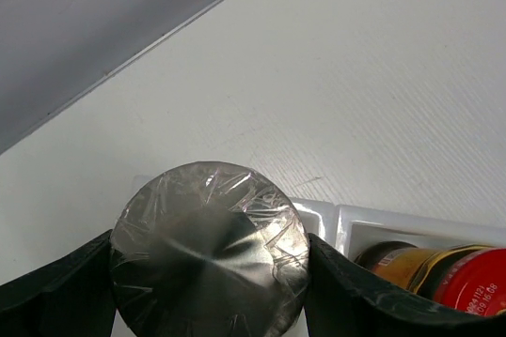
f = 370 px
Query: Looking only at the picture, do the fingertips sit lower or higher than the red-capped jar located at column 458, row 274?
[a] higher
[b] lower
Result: [a] higher
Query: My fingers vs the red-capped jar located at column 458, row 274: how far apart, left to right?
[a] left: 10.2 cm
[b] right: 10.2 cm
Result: [b] right: 10.2 cm
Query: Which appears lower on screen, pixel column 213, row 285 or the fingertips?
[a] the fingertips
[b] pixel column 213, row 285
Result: [b] pixel column 213, row 285
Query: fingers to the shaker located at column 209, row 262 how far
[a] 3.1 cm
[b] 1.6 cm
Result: [a] 3.1 cm
